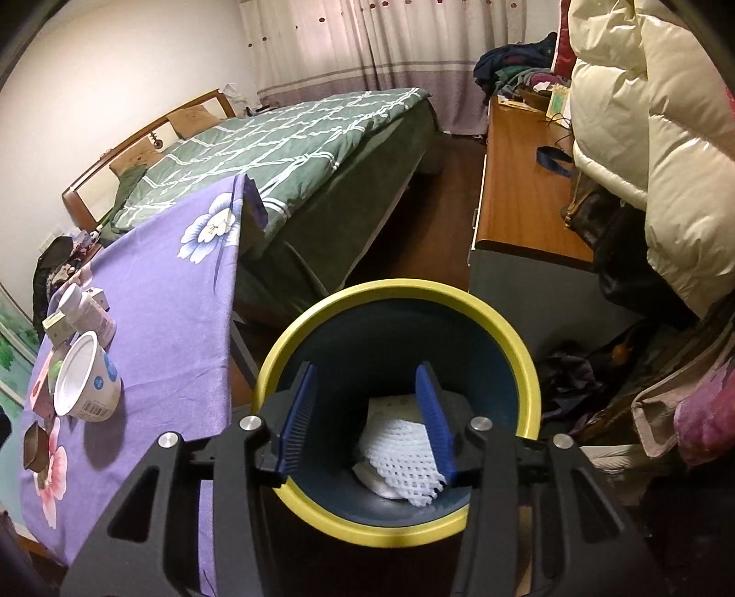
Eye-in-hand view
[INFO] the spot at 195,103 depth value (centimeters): 188
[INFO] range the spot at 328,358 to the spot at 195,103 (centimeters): 301
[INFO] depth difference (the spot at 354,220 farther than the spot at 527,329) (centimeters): 36
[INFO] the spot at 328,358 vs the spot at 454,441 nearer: spot at 454,441
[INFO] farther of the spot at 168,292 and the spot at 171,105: spot at 171,105
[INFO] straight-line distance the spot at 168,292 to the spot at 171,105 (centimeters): 280
